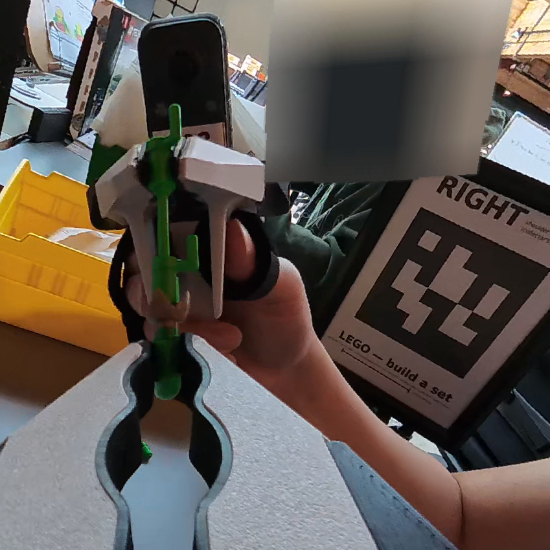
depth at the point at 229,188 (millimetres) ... 176
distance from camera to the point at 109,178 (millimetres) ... 177
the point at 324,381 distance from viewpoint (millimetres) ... 321
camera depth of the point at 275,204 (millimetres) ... 244
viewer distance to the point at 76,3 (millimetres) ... 1321
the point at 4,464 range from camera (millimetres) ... 78
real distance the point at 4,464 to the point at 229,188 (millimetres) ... 117
